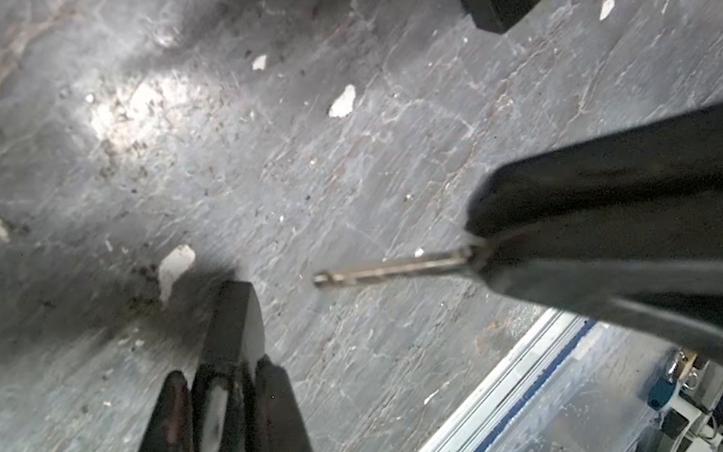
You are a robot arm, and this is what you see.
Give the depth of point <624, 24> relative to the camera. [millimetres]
Roughly 191 millimetres.
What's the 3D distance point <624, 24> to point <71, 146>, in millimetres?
Roughly 190 millimetres.
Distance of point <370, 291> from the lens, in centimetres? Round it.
Roughly 16 centimetres.
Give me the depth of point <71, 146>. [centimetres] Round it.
Roughly 7 centimetres.
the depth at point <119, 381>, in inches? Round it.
Roughly 4 inches.
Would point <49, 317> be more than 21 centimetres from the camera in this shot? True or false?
False.
